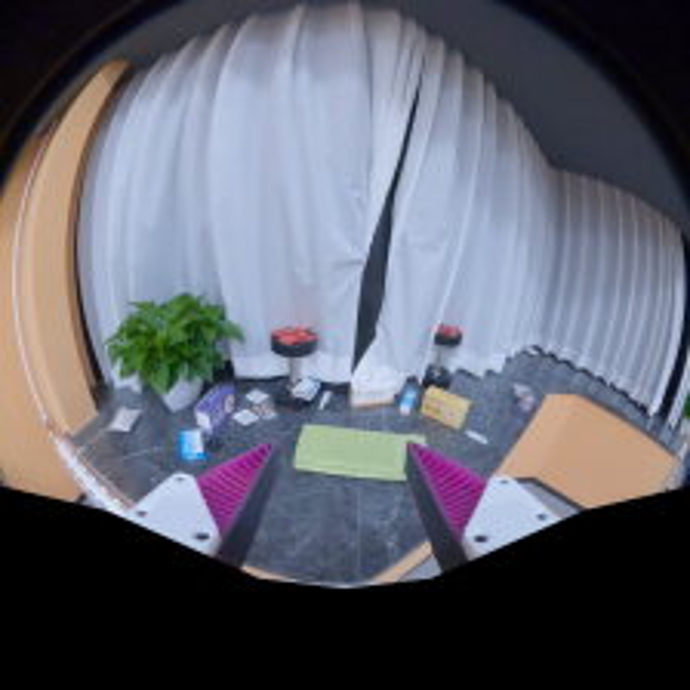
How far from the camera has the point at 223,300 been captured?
0.812m

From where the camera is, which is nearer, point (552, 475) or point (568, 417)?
point (568, 417)

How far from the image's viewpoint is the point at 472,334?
1220 mm

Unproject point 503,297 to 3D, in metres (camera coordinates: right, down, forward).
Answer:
(0.733, -0.217, 1.082)

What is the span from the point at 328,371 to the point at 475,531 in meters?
0.959

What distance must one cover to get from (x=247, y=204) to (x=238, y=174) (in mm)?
103

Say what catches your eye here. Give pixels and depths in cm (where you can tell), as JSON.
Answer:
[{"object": "dark table", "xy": [324, 531], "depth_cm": 51.0}, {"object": "curved orange-tan panel", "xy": [44, 294]}, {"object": "towel", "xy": [352, 454], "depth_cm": 74.0}, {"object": "leafy plant", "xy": [174, 337], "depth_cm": 62.2}, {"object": "jar", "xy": [297, 355], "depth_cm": 86.8}, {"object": "yellowish box", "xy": [448, 405], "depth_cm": 91.0}]

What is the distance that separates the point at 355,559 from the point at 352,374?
2.233 ft

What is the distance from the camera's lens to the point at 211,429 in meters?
0.744

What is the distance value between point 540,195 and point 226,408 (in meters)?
1.985

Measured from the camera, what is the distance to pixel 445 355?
3.962 feet

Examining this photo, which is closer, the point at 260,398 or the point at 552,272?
the point at 260,398

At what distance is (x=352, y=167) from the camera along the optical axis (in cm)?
65.5

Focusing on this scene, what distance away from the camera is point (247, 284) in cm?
81.9

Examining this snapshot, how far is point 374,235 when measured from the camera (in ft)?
2.738

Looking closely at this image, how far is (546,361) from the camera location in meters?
1.566

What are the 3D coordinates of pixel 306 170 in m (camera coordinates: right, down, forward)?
(-0.109, -0.485, 0.637)

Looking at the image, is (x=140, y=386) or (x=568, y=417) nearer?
(x=140, y=386)
